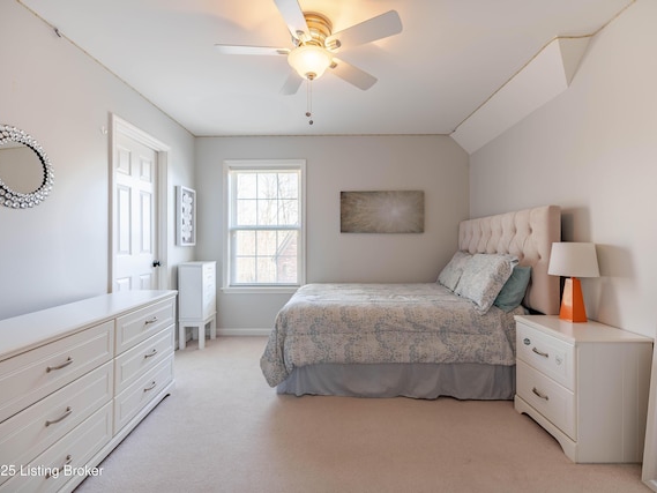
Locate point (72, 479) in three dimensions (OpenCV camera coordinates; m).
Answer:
(-1.18, 1.08, 1.47)

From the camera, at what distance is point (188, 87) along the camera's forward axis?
2.72 metres

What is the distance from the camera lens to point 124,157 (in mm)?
2790

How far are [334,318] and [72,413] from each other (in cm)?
152

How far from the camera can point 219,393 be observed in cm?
244

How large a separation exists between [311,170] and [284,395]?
260 cm

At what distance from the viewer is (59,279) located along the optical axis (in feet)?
6.62

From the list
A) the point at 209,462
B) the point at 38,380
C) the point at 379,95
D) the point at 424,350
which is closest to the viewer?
the point at 38,380

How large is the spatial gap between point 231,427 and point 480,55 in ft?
10.1

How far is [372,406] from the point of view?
7.19ft

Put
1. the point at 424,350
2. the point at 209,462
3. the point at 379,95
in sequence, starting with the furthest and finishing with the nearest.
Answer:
the point at 379,95 > the point at 424,350 > the point at 209,462

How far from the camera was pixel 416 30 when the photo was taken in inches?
74.8

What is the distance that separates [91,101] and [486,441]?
3.51 meters

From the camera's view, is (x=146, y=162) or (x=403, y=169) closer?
(x=146, y=162)

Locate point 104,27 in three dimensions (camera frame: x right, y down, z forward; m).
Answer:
(-1.40, -1.38, 1.98)

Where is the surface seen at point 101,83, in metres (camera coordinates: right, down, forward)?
(-1.71, -1.23, 2.39)

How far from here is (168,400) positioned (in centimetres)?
234

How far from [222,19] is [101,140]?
133 cm

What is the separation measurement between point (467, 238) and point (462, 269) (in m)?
0.67

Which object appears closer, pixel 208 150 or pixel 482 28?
pixel 482 28

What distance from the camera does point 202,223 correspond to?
13.0 feet

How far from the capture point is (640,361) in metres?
1.51

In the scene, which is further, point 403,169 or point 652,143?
point 403,169
